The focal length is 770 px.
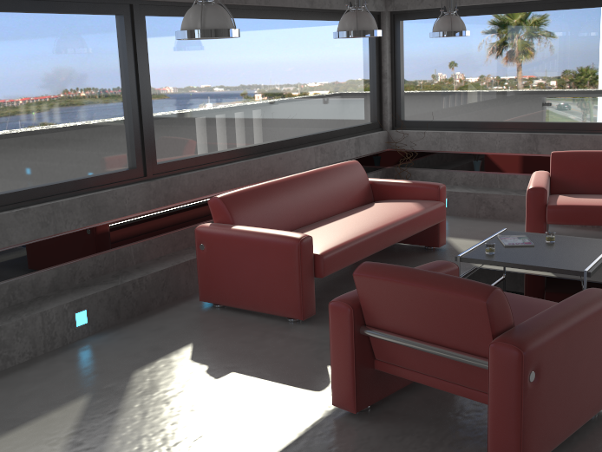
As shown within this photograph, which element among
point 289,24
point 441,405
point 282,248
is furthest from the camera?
point 289,24

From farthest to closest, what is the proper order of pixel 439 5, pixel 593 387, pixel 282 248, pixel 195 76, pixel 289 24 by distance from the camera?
pixel 439 5 > pixel 289 24 > pixel 195 76 > pixel 282 248 > pixel 593 387

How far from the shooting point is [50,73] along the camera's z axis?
18.9 feet

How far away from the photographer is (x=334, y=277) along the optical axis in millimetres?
6912

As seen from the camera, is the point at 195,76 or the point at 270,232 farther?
the point at 195,76

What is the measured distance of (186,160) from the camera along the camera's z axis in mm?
6983

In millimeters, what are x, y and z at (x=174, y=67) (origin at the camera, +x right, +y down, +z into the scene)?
(-1124, -1415, 6835)

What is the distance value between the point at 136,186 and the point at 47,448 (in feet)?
9.10

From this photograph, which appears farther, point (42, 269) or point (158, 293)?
point (158, 293)

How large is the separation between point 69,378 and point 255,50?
408cm

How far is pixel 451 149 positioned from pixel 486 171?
513 millimetres

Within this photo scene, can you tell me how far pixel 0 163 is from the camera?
5474 millimetres

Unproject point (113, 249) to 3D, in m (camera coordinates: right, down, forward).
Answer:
(-1.52, 0.19, 6.24)

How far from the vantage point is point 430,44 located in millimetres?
9581

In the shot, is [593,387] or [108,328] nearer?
[593,387]

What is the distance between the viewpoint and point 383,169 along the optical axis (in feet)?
32.6

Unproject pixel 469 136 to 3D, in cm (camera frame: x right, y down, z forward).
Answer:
(205, -109, 934)

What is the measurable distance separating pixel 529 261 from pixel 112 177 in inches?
131

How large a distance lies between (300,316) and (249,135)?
2.69m

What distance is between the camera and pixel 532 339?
347 centimetres

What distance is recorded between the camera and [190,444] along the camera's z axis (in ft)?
13.2

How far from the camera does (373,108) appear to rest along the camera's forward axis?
9872mm

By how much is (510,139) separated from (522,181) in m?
0.52
